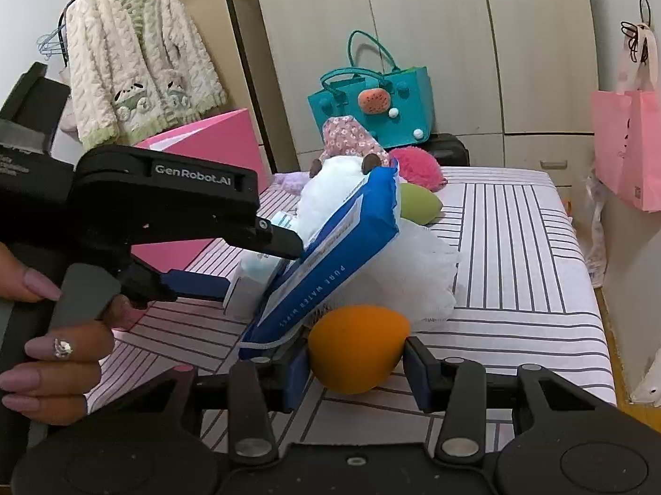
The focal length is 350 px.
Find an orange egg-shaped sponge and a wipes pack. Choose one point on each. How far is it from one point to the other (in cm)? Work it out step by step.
Orange egg-shaped sponge: at (354, 343), depth: about 13.8 cm
Wipes pack: at (362, 227), depth: about 14.3 cm
Difference across the image: about 4.7 cm
Depth difference = 14.3 - 13.8 = 0.5 cm
Distance = sqrt(difference across the image^2 + depth difference^2) = sqrt(4.7^2 + 0.5^2) = 4.7 cm
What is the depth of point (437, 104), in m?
0.960
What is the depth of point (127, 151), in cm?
10.6
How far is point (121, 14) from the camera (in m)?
0.688
